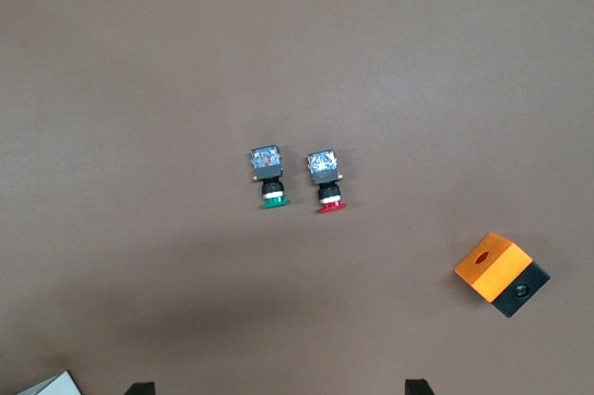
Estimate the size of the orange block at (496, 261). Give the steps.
Real size ≈ 7.1 cm
Edges: (472, 287), (514, 243)
Size in the image = sqrt((514 - 472)^2 + (287 - 243)^2) = 61 px
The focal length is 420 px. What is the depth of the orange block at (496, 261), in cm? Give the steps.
Depth = focal length * real size / size in the image = 420 * 7.1 / 61 = 48.9 cm
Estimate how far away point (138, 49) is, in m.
0.546
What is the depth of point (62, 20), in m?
0.542
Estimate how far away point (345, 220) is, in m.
0.578
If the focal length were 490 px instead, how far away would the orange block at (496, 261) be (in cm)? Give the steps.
Depth = focal length * real size / size in the image = 490 * 7.1 / 61 = 57.0 cm
